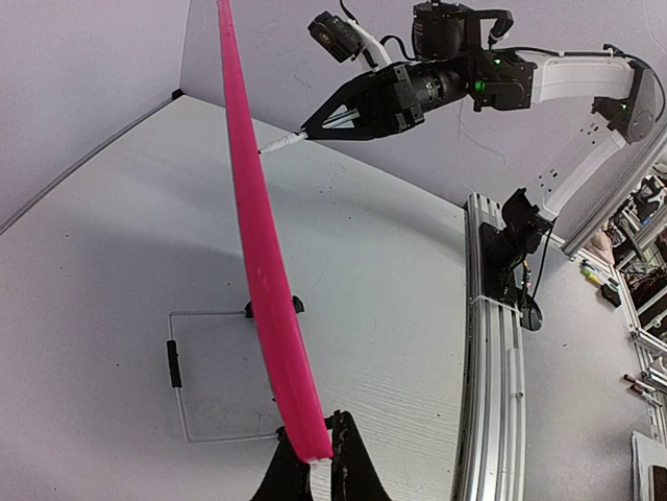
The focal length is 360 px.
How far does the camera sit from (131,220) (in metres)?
0.472

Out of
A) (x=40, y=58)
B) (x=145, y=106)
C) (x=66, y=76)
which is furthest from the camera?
(x=145, y=106)

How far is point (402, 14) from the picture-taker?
555 millimetres

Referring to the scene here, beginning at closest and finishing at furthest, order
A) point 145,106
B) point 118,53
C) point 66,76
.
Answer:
point 66,76 → point 118,53 → point 145,106

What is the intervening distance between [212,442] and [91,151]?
0.553 metres

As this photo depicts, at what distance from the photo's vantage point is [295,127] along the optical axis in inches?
30.36

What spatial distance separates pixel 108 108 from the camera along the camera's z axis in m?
0.559

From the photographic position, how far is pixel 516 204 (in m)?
0.546

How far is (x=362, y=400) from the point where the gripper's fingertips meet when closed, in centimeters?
33.5

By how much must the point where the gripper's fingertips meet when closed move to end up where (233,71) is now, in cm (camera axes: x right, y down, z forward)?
(-2.8, -10.4, 0.3)

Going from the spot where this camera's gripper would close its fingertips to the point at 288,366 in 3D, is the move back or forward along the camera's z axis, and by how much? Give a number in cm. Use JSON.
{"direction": "back", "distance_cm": 3.5}

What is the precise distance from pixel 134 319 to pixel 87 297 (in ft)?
0.241

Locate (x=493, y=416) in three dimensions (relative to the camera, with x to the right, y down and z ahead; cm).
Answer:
(23.1, 23.6, 41.0)

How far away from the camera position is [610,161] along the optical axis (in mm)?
597

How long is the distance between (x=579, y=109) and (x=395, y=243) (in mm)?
484

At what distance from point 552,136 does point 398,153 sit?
34.3 centimetres

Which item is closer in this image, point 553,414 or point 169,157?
point 553,414

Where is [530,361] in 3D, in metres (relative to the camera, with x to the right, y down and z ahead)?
(0.338, 0.192, 0.494)

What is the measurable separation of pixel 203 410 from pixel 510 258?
1.816ft

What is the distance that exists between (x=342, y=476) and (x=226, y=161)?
2.036 ft

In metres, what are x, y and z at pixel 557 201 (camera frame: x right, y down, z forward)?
(0.377, -0.069, 0.489)

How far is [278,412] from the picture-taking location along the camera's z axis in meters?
0.360

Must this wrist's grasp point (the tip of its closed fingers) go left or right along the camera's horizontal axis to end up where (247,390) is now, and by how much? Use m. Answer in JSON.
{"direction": "left", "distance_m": 0.086}

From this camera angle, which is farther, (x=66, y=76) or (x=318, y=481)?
(x=66, y=76)

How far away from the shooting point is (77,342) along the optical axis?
333mm

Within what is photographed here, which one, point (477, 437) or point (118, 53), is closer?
point (477, 437)

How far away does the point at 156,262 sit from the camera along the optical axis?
1.445 ft
